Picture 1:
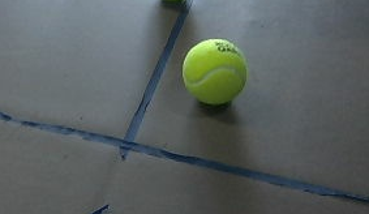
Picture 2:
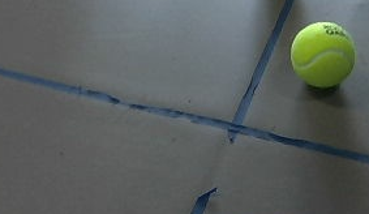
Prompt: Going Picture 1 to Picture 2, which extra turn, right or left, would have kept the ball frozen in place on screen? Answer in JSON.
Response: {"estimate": "right"}

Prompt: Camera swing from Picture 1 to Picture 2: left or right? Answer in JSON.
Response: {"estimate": "left"}

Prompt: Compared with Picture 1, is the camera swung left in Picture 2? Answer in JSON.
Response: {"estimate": "yes"}

